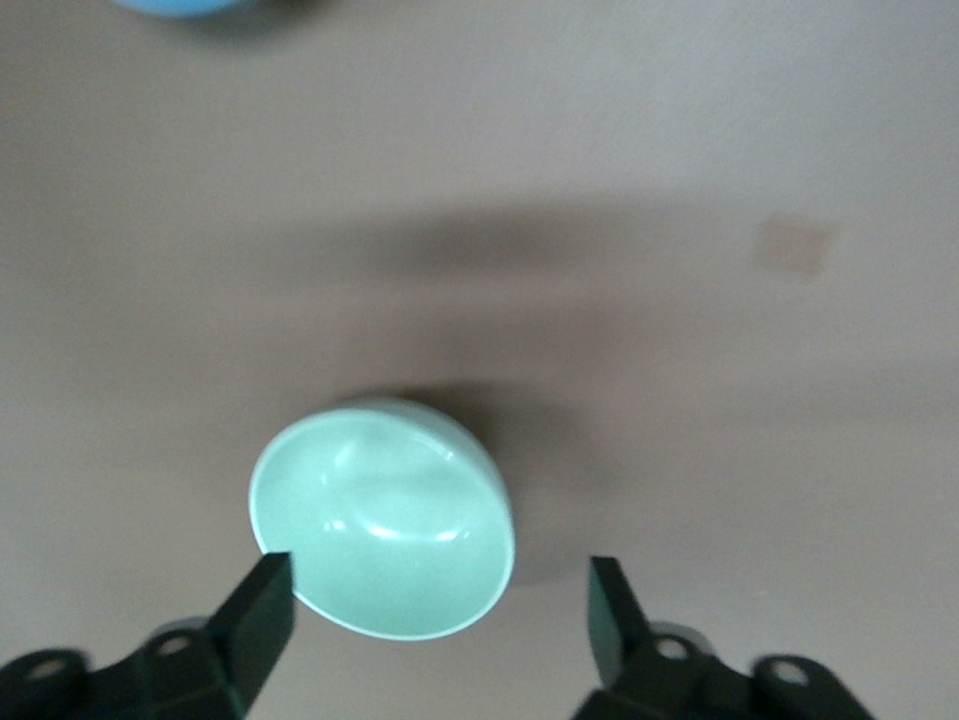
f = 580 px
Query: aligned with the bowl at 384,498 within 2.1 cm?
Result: no
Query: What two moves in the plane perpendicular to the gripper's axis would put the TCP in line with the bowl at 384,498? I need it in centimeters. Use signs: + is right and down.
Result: -4.1, 3.0
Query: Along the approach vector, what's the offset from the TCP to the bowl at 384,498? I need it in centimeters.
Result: 14.5
